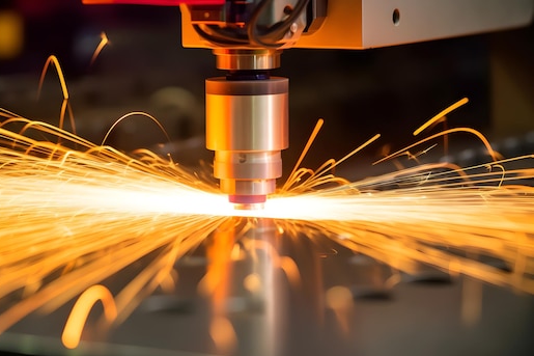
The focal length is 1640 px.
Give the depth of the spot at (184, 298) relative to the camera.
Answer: 1.074 meters
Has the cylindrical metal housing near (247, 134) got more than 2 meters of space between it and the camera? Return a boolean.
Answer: false
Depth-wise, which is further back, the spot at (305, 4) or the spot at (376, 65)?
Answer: the spot at (376, 65)
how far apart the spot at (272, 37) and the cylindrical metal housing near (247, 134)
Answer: 0.088 meters
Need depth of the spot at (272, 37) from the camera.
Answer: 1.145 meters
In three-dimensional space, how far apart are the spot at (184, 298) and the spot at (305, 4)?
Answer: 0.229 meters
